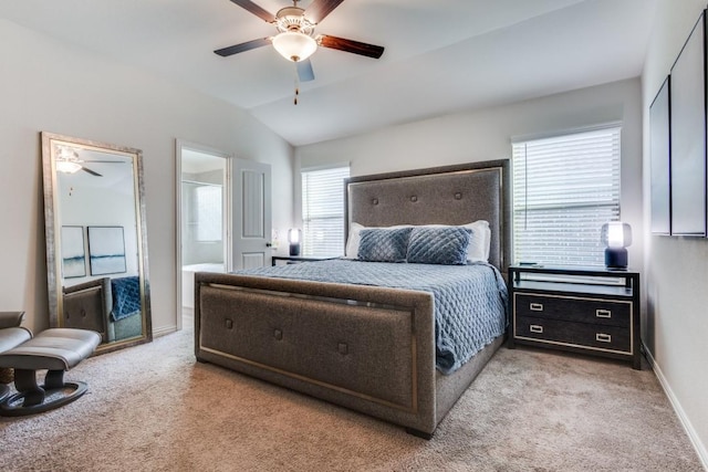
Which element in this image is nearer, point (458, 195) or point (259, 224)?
point (458, 195)

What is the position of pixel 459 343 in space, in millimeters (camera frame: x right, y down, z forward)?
(629, 639, 2035)

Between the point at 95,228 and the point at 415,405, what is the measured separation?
314 cm

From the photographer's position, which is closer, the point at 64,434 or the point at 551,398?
the point at 64,434

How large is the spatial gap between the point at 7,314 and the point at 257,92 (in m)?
3.02

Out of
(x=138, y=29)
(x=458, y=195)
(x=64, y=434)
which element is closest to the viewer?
(x=64, y=434)

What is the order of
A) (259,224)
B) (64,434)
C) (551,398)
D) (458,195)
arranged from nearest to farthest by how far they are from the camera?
1. (64,434)
2. (551,398)
3. (458,195)
4. (259,224)

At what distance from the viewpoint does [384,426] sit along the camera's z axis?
73.0 inches

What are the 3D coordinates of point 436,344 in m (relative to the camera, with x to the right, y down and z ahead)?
(0.43, 0.57, 1.80)

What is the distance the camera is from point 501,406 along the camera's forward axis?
6.76ft

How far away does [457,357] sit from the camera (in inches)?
76.3

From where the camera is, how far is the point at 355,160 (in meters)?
4.79

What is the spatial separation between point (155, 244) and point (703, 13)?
14.0ft

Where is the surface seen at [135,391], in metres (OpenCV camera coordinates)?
(-1.47, 1.05, 2.29)

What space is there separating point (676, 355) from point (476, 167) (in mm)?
2349

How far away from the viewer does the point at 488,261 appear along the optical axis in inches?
142

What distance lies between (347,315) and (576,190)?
275 centimetres

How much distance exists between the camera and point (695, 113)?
60.3 inches

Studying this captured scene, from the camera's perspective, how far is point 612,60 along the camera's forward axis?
295 cm

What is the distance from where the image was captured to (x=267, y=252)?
4840 mm

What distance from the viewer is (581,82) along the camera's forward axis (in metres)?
3.24

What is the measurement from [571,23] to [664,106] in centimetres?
106

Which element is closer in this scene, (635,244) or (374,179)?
(635,244)
